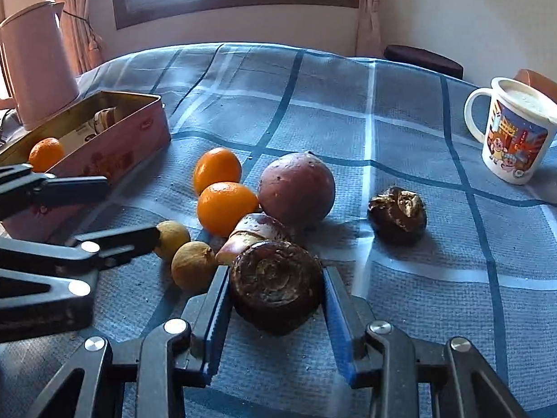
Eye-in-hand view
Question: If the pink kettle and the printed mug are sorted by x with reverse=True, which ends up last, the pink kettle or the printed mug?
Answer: the pink kettle

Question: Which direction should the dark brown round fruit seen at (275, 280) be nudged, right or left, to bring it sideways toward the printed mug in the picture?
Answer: right

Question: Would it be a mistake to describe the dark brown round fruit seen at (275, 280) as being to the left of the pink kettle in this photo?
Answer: yes

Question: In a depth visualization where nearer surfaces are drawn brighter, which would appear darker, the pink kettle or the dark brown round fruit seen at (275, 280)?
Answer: the pink kettle

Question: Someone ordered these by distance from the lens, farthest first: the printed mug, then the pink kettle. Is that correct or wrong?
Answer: wrong

